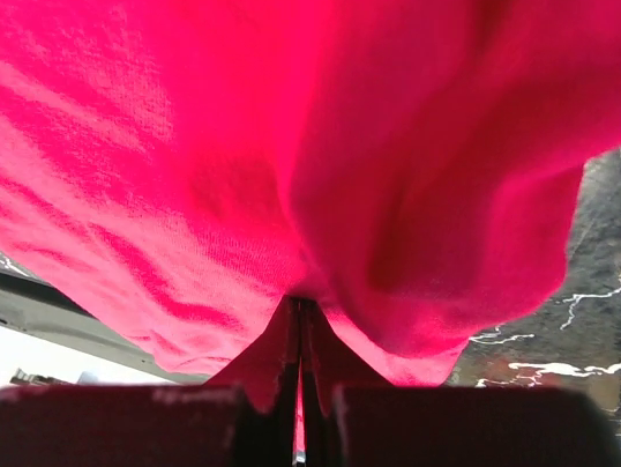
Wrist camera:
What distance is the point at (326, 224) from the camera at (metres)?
That's 0.093 m.
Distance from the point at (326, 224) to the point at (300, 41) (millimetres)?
Roughly 38 mm.
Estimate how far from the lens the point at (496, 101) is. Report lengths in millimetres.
The camera is 65 mm from the point at (496, 101).
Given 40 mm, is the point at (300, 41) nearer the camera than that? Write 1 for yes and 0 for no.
0
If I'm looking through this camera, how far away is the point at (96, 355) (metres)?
0.369 m, roughly.
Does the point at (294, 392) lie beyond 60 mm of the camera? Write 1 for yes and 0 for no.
1
